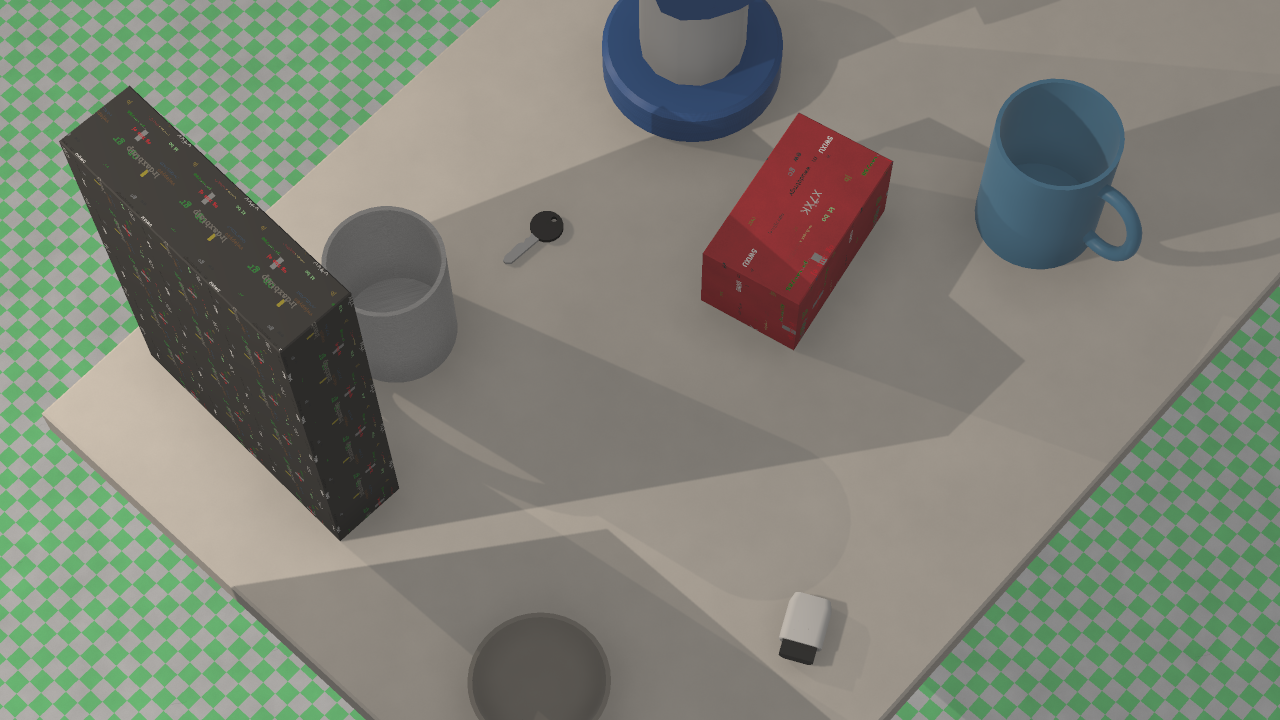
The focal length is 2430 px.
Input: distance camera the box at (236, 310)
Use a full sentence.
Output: Judging by eye, the box at (236, 310) is 4.3 ft from the camera.
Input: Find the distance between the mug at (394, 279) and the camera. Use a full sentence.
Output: Judging by eye, the mug at (394, 279) is 5.3 ft from the camera.
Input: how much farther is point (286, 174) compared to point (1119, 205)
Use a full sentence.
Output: With point (1119, 205) set to zero depth, point (286, 174) sits at 3.2 ft.
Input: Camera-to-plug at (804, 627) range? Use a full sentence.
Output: The z-distance from the camera to the plug at (804, 627) is 5.0 ft.
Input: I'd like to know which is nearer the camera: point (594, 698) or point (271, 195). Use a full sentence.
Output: Between point (271, 195) and point (594, 698), the nearer to the camera turns out to be point (594, 698).
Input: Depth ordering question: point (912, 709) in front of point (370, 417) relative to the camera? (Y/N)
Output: N
